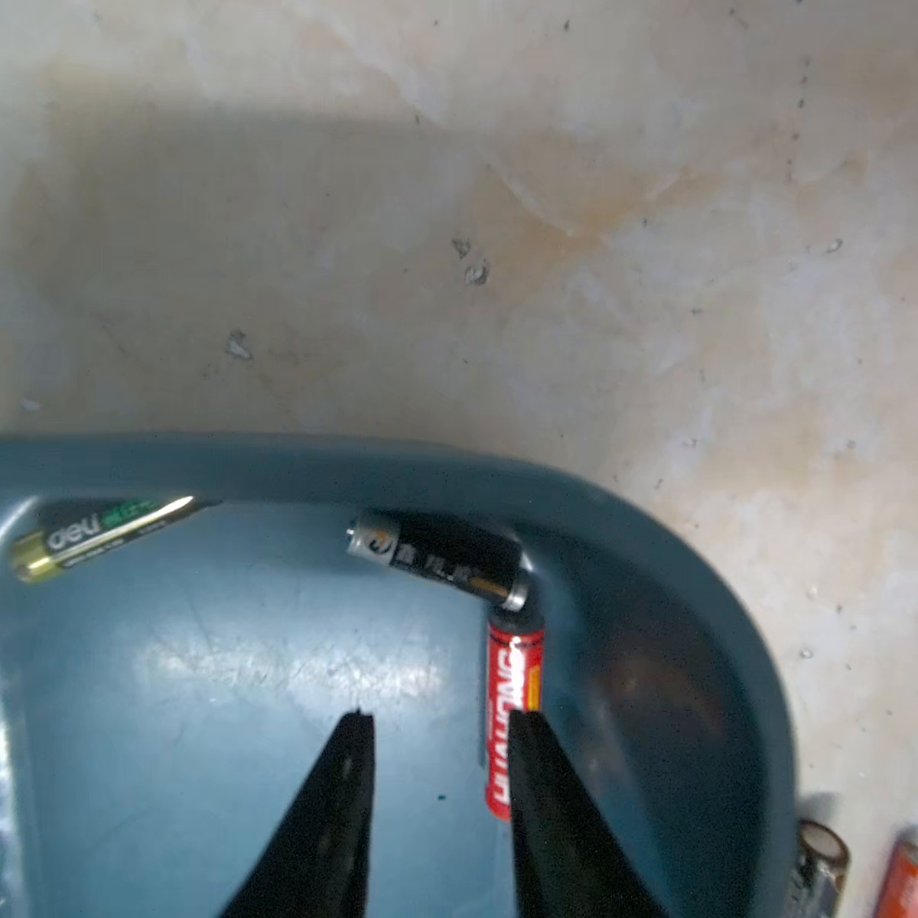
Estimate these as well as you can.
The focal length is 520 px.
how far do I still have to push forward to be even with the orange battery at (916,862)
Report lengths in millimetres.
roughly 27mm
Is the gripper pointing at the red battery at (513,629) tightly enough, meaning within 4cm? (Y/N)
Y
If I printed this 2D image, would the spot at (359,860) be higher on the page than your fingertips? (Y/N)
N
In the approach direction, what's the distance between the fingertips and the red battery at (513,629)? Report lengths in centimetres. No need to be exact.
roughly 3cm
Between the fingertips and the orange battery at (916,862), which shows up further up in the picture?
the fingertips
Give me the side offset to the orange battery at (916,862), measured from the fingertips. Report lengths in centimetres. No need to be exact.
15cm right
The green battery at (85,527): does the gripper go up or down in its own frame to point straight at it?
up
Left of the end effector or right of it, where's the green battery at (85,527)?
left
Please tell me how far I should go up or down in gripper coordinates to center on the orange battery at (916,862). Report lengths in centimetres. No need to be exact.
9cm down
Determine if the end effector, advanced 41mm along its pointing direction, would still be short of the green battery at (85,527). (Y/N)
N
